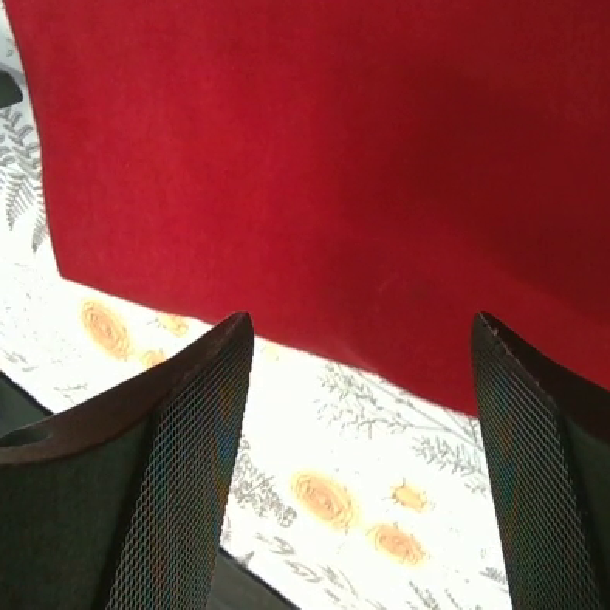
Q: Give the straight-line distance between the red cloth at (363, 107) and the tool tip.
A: Roughly 5.9 cm.
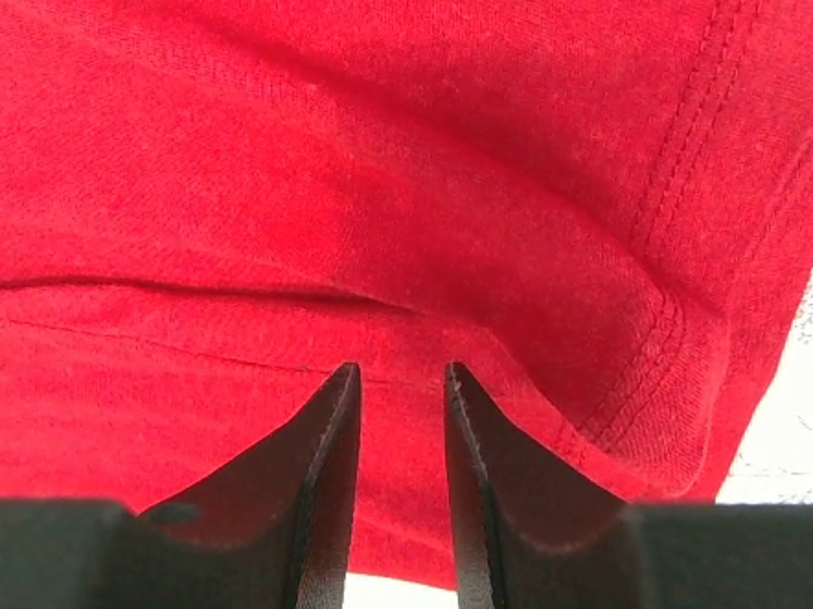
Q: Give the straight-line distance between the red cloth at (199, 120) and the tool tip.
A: Roughly 7.4 cm.
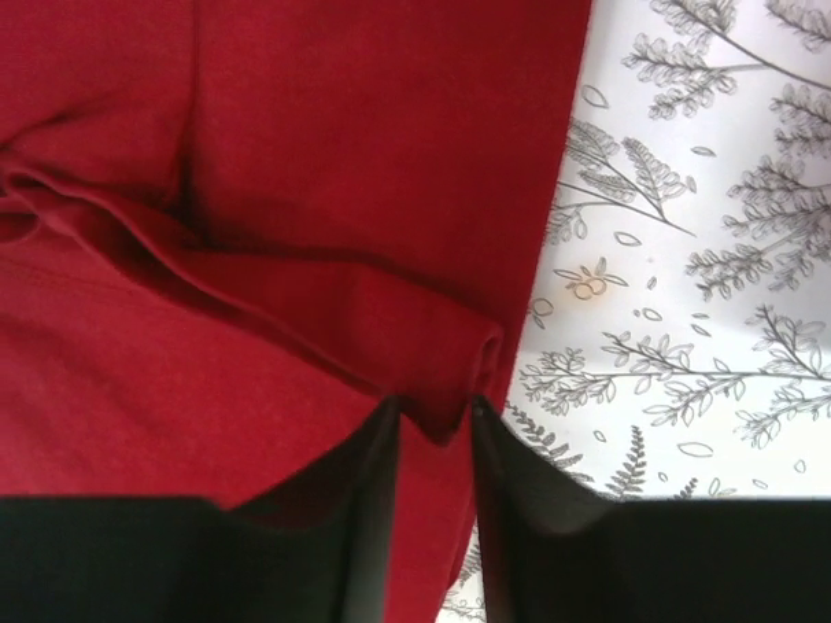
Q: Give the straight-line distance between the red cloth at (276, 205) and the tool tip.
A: Roughly 7.0 cm.
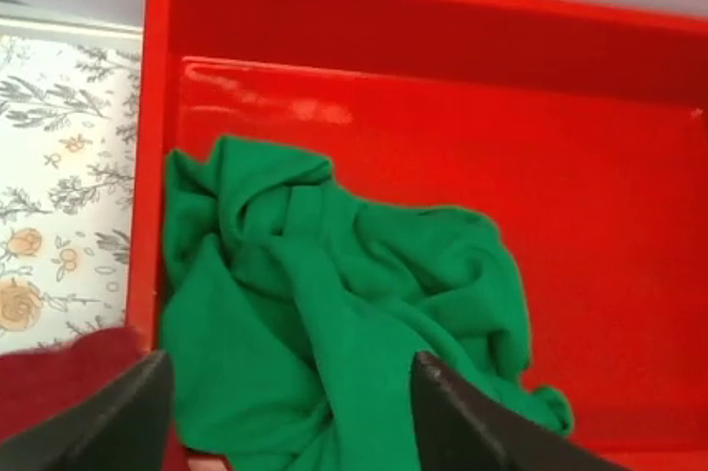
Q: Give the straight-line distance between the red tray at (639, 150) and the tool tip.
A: Roughly 43.6 cm.
